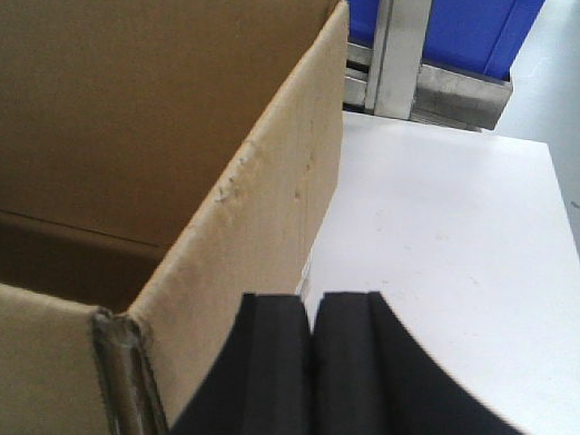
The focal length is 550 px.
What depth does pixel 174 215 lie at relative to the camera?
465 millimetres

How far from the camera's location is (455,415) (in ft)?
0.24

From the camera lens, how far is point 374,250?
0.56 m

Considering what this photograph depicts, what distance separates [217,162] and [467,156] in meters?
0.41

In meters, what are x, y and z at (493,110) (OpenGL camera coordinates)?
(0.300, 0.157, -0.795)

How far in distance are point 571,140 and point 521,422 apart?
216.8 centimetres

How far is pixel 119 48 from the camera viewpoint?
1.238ft

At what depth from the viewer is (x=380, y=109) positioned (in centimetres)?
77.0

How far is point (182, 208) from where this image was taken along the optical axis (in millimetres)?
458

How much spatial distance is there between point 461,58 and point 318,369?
2.541ft

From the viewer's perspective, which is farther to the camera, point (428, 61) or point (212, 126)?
point (428, 61)

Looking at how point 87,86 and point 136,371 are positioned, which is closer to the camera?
point 136,371

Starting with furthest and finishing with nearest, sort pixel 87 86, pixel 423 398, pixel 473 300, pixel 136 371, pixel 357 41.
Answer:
pixel 357 41 → pixel 473 300 → pixel 87 86 → pixel 136 371 → pixel 423 398

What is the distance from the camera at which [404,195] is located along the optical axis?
2.075ft

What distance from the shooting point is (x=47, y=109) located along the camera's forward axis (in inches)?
16.79

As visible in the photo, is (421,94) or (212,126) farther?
(421,94)

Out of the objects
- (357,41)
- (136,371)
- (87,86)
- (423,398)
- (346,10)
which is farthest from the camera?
(357,41)

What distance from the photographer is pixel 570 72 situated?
9.286 feet

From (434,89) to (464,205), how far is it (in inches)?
9.74

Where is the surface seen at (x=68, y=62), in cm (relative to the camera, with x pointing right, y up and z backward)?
(-15.9, 11.2, -39.5)

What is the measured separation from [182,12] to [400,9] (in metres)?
0.41

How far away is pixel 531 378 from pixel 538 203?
0.25 meters

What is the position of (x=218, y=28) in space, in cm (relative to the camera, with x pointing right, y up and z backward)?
(-4.6, 12.3, -35.0)
